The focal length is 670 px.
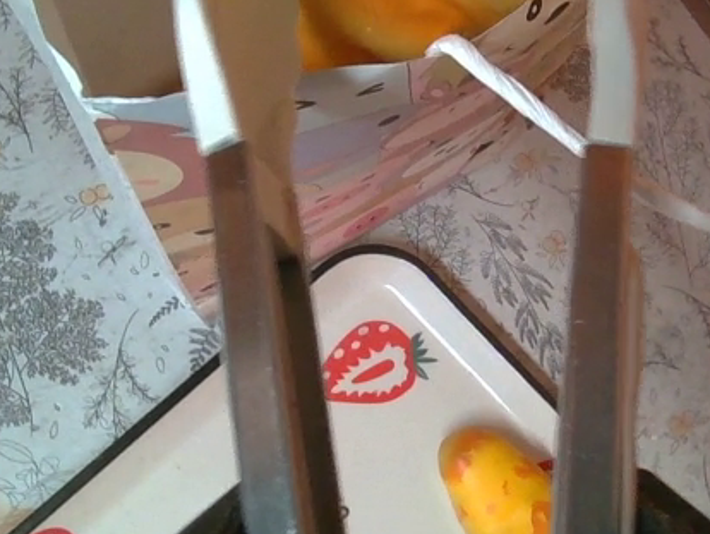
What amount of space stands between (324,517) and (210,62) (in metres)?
0.06

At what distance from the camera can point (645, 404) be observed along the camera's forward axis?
0.39 metres

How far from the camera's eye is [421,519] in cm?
35.9

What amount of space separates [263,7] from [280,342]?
0.196 ft

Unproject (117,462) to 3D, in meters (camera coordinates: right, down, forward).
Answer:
(-0.118, 0.098, 0.347)

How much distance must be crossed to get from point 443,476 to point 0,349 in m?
0.24

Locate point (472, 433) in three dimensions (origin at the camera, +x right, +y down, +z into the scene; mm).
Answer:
(64, 91, 358)

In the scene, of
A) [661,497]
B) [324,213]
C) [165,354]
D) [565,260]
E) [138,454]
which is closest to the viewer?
[661,497]

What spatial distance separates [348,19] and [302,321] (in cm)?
7.7

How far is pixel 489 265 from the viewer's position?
40.7cm

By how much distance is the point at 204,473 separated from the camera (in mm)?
354

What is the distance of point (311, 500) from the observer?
0.264 feet

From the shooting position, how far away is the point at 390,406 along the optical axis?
373 millimetres

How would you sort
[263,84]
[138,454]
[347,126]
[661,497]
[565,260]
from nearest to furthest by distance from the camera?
[661,497]
[263,84]
[347,126]
[138,454]
[565,260]

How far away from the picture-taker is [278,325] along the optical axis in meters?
0.08

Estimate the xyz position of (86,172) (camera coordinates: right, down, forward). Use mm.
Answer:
(-150, -53, 395)

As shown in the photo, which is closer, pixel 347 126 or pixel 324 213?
pixel 347 126

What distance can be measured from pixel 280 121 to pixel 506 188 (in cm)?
33.6

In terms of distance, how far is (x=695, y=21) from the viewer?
1.572ft

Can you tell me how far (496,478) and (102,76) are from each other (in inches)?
11.12

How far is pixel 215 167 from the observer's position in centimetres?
9.2

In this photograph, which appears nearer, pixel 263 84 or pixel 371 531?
pixel 263 84

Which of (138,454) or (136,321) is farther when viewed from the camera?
(136,321)
